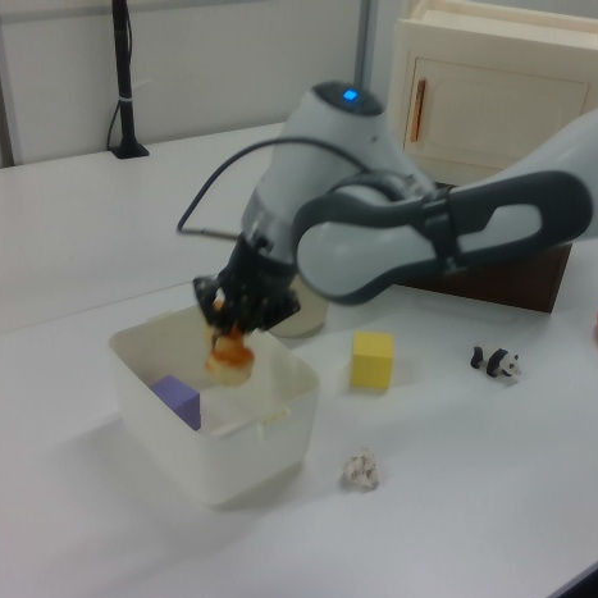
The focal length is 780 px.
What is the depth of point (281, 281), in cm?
84.0
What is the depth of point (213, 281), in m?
0.86
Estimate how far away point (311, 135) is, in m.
0.72
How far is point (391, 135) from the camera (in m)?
0.73
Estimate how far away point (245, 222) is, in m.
0.81
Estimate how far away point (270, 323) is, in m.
0.93
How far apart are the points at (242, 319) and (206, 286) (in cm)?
8.0
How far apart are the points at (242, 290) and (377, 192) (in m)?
0.24
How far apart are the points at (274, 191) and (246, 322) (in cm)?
20.1
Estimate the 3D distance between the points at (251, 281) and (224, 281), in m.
0.04
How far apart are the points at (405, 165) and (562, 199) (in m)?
0.18
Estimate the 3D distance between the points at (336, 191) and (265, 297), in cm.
21.9
